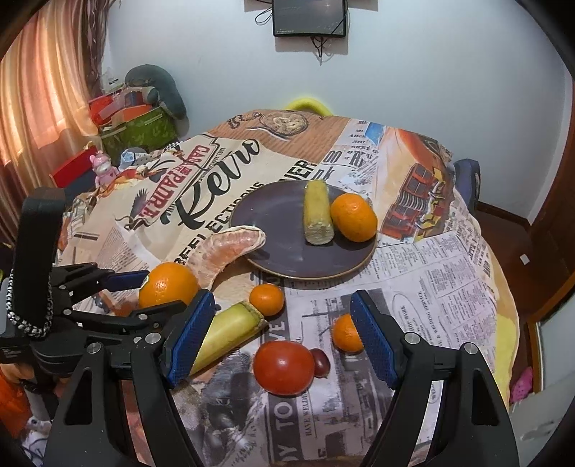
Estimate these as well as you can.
The extra depth of the point at (x=422, y=103) over the tomato seen at (x=284, y=367) is 77.9 cm.
distance from the point at (x=288, y=359) to the small mandarin seen at (x=344, y=335) is roughly 5.9 cm
Given the printed tablecloth seen at (x=431, y=273) and the small dark fruit seen at (x=321, y=363), the farther one from the lens is the printed tablecloth.
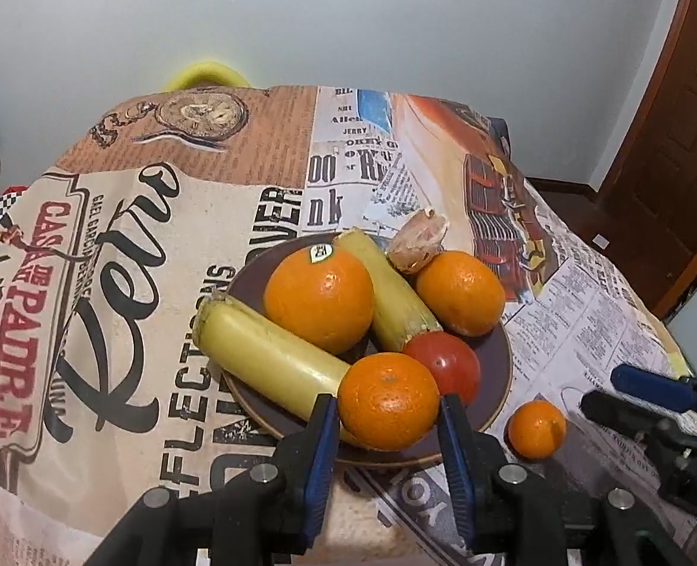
distance from the red tomato seen at (x=446, y=365) to the dark plate seen at (x=494, y=397) is roughly 4.9 cm
Given the point at (x=285, y=50) and the dark plate seen at (x=494, y=397), the farther one from the lens is the point at (x=285, y=50).
